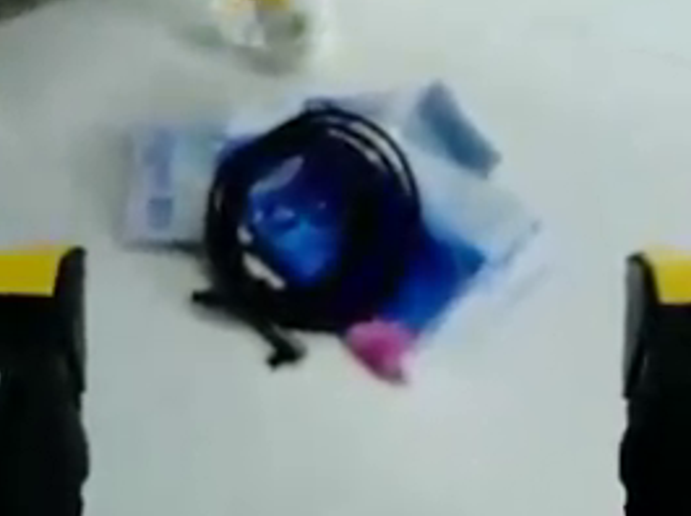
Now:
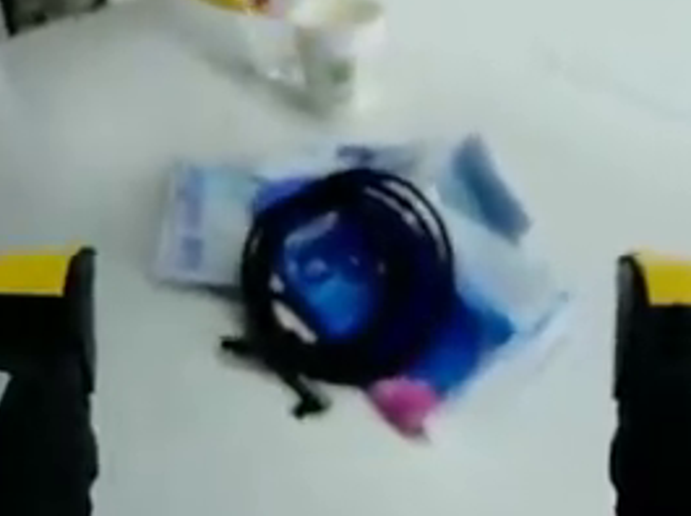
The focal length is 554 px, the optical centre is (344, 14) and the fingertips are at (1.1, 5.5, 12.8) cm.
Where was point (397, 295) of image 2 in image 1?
[365, 237]
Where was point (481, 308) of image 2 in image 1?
[448, 240]
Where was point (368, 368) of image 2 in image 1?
[342, 313]
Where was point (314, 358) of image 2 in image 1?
[284, 305]
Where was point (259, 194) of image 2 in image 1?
[224, 150]
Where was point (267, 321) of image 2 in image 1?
[236, 272]
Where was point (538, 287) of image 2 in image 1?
[507, 217]
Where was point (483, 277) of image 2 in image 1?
[450, 209]
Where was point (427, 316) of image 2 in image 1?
[396, 254]
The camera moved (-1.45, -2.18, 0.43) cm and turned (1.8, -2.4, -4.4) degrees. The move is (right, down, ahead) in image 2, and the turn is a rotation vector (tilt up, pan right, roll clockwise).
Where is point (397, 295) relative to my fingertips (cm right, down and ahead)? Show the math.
In image 1: (365, 237)
Lens distortion: too large to triangulate
Estimated depth ≈ 23.8 cm
Right of the camera ≈ 2.5 cm
Down from the camera ≈ 13.4 cm
Offset = (right, down, depth) - fingertips = (2.5, 13.4, 23.8) - (1.1, 5.5, 12.8) = (1.4, 7.9, 11.0) cm
Between the fingers? no
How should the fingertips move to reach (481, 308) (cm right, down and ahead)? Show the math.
In image 1: (448, 240)
Lens distortion: too large to triangulate
Estimated depth ≈ 22.2 cm
Right of the camera ≈ 6.2 cm
Down from the camera ≈ 13.5 cm
Offset = (right, down, depth) - fingertips = (6.2, 13.5, 22.2) - (1.1, 5.5, 12.8) = (5.1, 8.0, 9.4) cm
Between the fingers? no
